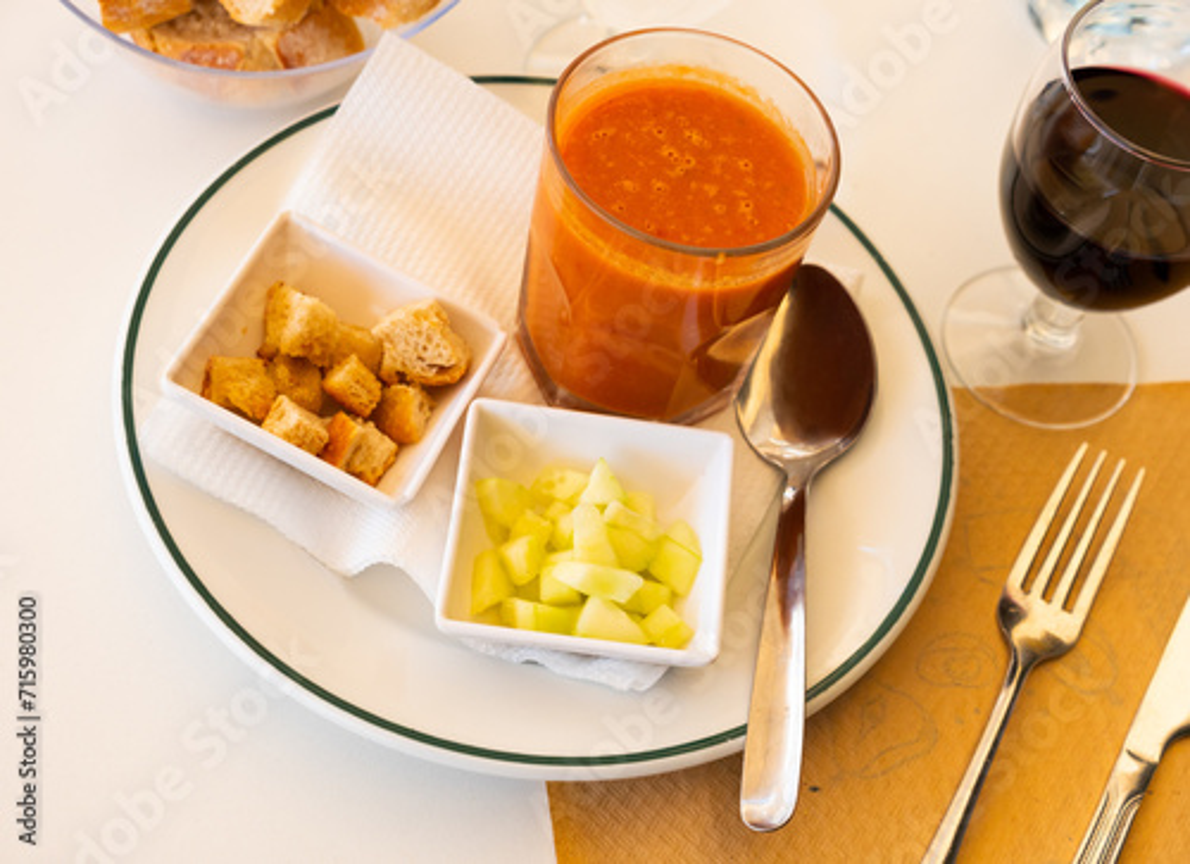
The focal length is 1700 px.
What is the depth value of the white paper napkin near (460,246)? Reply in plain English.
Roughly 0.554 m.
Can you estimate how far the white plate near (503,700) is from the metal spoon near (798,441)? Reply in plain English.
Around 0.129 m.
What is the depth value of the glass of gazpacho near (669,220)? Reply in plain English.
0.498 m from the camera.
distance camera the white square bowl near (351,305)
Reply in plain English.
Approximately 0.536 m.
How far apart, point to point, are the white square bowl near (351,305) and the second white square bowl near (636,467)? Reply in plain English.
Approximately 0.104 m.
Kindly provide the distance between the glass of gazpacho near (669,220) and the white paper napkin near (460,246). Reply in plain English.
~0.086 m
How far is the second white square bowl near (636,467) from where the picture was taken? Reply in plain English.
The camera is 0.520 m from the second white square bowl near (636,467).
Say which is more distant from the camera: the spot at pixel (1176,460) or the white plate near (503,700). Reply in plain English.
the spot at pixel (1176,460)
